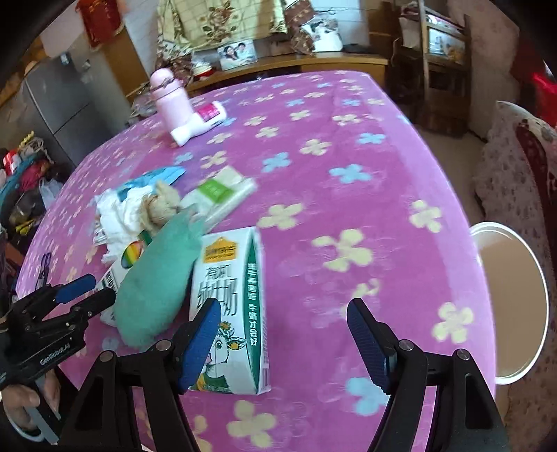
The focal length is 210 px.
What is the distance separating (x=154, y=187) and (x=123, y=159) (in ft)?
1.24

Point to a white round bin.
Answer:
(496, 227)

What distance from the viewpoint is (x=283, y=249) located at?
190 mm

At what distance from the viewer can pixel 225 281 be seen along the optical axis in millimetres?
141

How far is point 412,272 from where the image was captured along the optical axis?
0.504ft

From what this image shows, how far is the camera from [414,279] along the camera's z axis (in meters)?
0.15

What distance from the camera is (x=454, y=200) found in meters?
0.18

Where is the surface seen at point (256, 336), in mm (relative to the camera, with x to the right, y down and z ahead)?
(-15, 55, 123)

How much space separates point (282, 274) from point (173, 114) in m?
0.39

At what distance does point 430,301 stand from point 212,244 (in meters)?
0.18

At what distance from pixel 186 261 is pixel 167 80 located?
1.228 ft

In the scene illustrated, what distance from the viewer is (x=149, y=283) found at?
0.464 ft

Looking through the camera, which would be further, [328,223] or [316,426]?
[328,223]

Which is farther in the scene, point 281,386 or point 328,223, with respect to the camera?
point 328,223

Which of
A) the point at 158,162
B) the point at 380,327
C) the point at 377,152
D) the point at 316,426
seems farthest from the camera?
the point at 158,162

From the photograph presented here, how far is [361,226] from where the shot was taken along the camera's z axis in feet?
0.61

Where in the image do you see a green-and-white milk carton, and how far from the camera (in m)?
[230, 306], 0.130 m

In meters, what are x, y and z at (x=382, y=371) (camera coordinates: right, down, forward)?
(0.038, 0.047, 0.064)

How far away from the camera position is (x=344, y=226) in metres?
0.19
